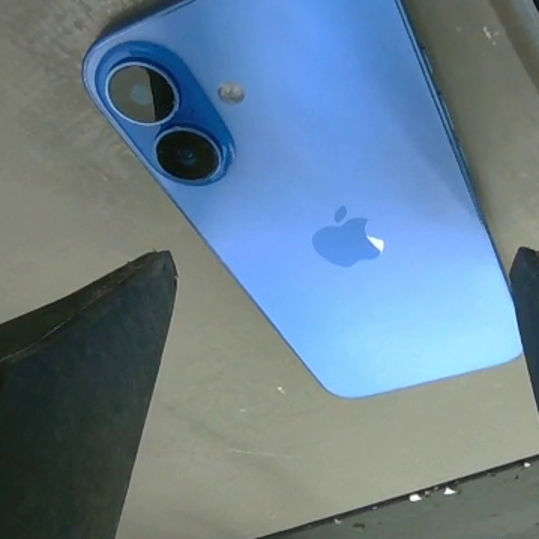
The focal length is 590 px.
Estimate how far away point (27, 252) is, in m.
0.17
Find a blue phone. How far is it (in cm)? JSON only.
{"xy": [274, 98], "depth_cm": 12.8}
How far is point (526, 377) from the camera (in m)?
0.21
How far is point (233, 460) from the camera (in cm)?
25.2
